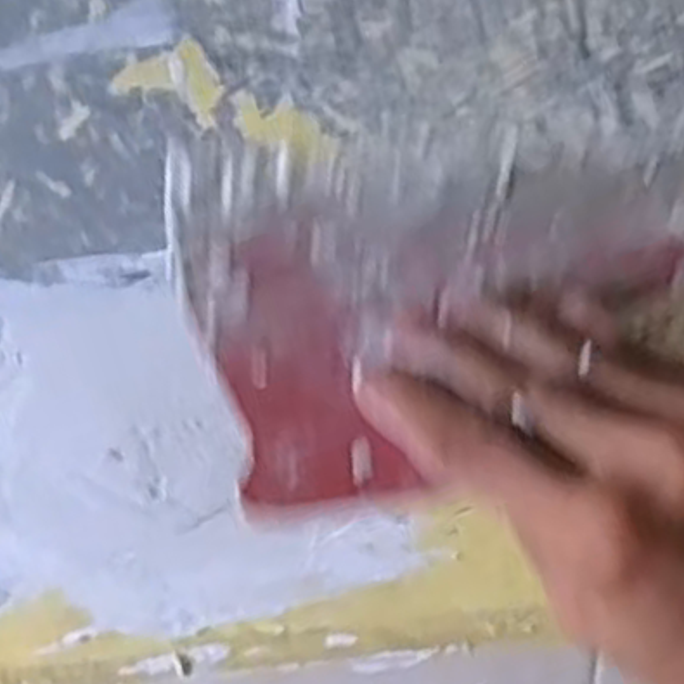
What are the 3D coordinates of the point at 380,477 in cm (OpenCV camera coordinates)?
(1.1, 3.7, 32.8)

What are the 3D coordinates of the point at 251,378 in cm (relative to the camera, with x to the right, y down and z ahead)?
(-2.6, 1.1, 35.5)

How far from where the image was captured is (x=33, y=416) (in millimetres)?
438

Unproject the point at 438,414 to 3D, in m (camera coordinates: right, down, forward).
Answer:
(0.026, 0.020, 0.320)

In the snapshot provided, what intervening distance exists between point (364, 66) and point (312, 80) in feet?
0.06

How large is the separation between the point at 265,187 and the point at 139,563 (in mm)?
171

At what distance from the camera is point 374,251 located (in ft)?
1.24

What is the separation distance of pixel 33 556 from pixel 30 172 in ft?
0.51

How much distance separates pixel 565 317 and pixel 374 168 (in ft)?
0.29

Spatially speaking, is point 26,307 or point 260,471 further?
point 26,307

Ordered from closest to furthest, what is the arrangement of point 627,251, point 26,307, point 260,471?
point 260,471, point 627,251, point 26,307

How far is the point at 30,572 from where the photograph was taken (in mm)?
471

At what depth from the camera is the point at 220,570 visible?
482 millimetres

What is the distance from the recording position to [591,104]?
1.304 feet

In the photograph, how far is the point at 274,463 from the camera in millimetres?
334

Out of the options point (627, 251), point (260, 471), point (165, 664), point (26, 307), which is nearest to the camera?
point (260, 471)

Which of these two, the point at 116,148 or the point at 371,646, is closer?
the point at 116,148

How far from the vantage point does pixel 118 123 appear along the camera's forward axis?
390 millimetres

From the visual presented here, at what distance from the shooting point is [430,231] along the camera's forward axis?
382 millimetres

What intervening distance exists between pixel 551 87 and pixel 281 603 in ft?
0.76

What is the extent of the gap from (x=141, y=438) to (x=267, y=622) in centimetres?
10.2

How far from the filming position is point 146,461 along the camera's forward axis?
1.481 ft
